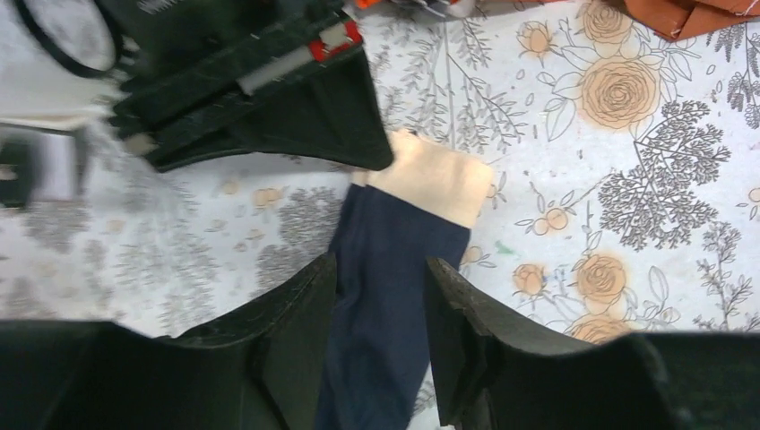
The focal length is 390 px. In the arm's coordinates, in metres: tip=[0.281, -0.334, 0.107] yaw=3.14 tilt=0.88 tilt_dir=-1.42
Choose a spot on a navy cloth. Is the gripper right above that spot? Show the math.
Navy cloth: at (392, 235)
Spot straight below the gripper: (404, 249)
Error right in the picture ≈ -0.007 m
Error up in the picture ≈ 0.008 m
Picture right, in the arm's axes = (cos(yaw), sin(yaw)) = (cos(3.14), sin(3.14)) = (-1.000, 0.002)
Picture up, in the arm's axes = (-sin(yaw), cos(yaw)) = (-0.002, -1.000)
Move = error right * picture right + error up * picture up = -0.007 * (-1.000, 0.002) + 0.008 * (-0.002, -1.000) = (0.007, -0.008) m
Target = tip + move = (0.281, -0.334) + (0.007, -0.008) = (0.288, -0.342) m
Length of the move = sqrt(0.007^2 + (-0.008)^2) = 0.011 m
Lined up (within 0.02 m)? 0.011 < 0.02, so yes
